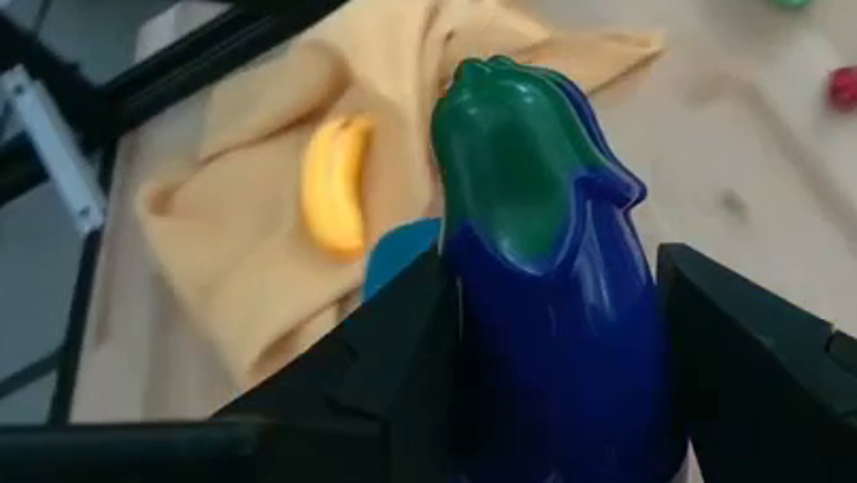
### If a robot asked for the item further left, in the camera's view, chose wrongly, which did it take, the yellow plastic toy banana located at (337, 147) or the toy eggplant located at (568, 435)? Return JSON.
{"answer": "the toy eggplant"}

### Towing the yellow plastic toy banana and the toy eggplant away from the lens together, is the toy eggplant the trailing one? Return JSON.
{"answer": "yes"}

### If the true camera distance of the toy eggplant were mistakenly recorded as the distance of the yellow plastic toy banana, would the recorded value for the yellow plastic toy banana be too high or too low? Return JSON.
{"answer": "too low"}

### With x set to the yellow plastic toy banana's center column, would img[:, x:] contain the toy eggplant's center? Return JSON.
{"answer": "yes"}

